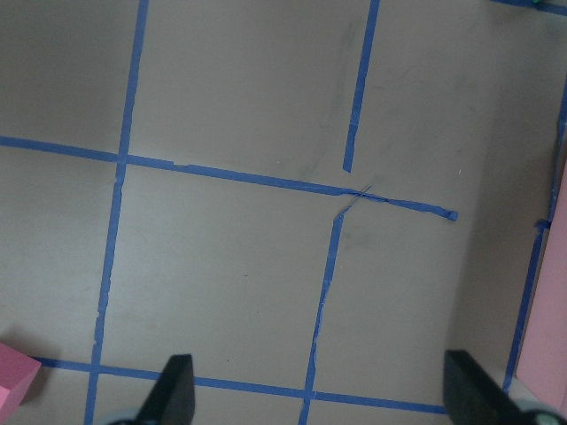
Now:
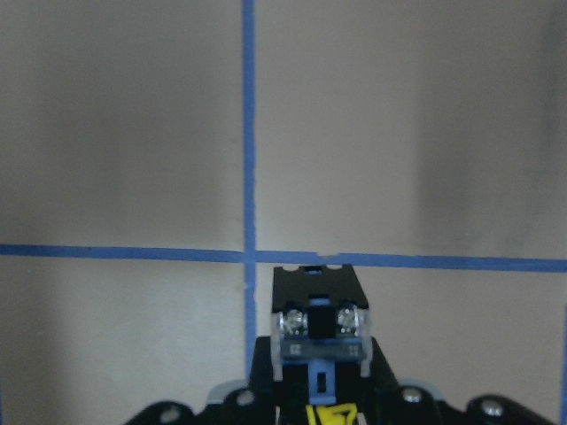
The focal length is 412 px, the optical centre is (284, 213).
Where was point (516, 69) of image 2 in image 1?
[320, 55]
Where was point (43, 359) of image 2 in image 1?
out of view
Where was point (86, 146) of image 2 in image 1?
out of view
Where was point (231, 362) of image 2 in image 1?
[97, 237]
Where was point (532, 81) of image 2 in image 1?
[329, 65]
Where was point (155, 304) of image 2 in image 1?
[41, 186]
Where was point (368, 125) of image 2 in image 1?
[219, 75]
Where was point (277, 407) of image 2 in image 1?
moved
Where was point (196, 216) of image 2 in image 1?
[83, 122]
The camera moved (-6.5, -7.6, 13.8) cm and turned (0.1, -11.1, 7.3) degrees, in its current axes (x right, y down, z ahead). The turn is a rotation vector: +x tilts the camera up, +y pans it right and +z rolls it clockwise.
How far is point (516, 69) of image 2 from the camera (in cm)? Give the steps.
Match in image 1: (320, 55)
Lens distortion: small
Without the rotation = (320, 55) rotated by (-0.1, 11.1, -7.3) degrees = (381, 42)
Parallax in x = 381 − 516 = -135 px
Pixels from centre = 381 − 284 = 97 px
Depth = (focal length × move right − pixels from centre × move ahead) ÷ parallax = (412 × (-6.5) − 97 × 13.8) ÷ (-135) = (-2678 − 1338.6) ÷ (-135) = -4016.6 ÷ (-135) = 29.8 cm
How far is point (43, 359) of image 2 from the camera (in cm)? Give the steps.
Match in image 1: out of view, so can't triangulate
Depth by eye ≈ 36.1 cm
